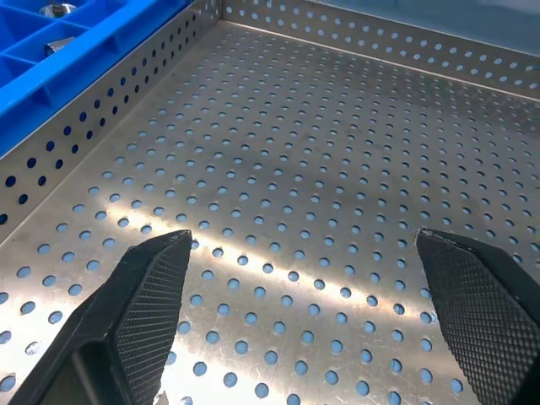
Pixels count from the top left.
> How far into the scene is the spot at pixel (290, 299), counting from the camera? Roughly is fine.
20 centimeters
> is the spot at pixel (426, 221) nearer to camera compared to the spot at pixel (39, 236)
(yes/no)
no
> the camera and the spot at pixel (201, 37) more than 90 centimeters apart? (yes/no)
no
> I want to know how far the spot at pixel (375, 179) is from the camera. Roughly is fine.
27 centimeters
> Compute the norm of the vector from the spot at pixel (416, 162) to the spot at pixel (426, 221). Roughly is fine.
7 centimeters
